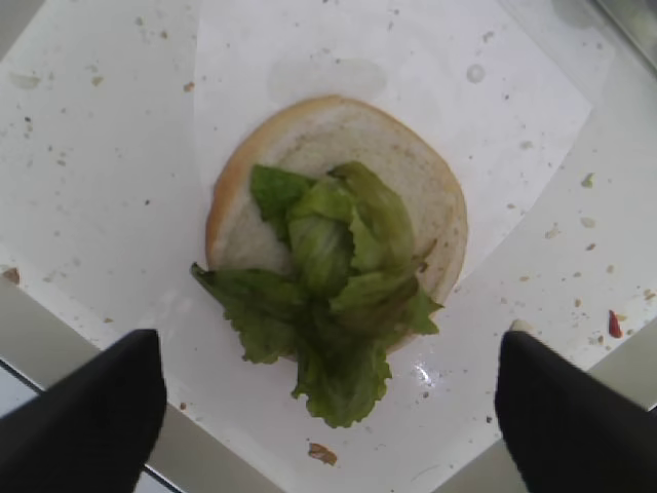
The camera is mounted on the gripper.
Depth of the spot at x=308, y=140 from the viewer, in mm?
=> About 163 millimetres.
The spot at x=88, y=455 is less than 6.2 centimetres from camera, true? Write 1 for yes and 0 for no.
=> 0
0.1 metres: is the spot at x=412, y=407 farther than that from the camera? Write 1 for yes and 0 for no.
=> 1
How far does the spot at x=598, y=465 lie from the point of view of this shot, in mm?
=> About 79 millimetres.
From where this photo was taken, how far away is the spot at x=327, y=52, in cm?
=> About 16.9 centimetres.
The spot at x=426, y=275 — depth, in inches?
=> About 6.9 inches.
